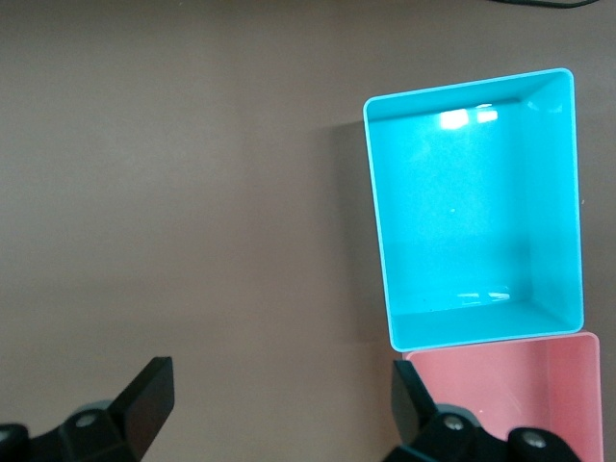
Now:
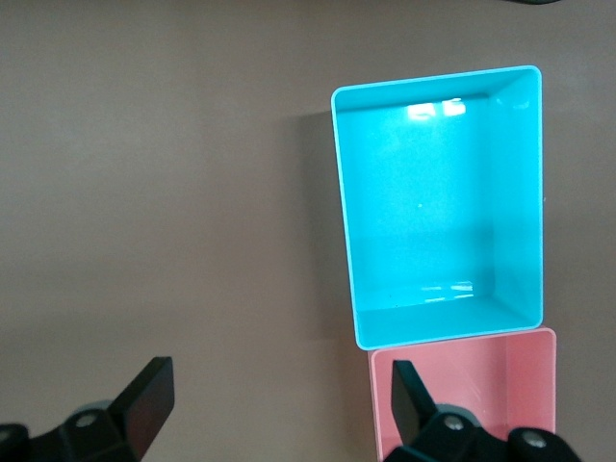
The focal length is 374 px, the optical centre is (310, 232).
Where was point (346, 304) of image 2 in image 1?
[381, 308]
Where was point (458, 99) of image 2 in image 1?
[489, 105]
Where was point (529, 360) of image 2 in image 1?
[571, 366]
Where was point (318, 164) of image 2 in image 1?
[351, 172]
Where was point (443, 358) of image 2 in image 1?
[479, 363]
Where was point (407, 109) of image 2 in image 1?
[439, 116]
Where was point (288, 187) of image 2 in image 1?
[323, 194]
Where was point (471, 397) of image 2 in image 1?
[510, 400]
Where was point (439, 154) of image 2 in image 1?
[471, 159]
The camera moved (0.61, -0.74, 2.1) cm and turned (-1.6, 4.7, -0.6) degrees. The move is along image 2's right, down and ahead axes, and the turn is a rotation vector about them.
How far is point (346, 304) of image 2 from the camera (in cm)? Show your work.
Match in image 1: (381, 308)
Lens distortion: small
Corrected for the turn = (381, 308) rotated by (1.6, -4.7, 0.6) degrees = (349, 297)
Parallax in y = 297 - 304 = -7 px, too small to triangulate
Depth ≈ 56.5 cm
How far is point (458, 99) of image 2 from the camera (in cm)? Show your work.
Match in image 1: (489, 105)
Lens distortion: small
Corrected for the turn = (489, 105) rotated by (1.6, -4.7, 0.6) degrees = (455, 100)
Parallax in x = 455 - 458 = -3 px, too small to triangulate
Depth ≈ 51.9 cm
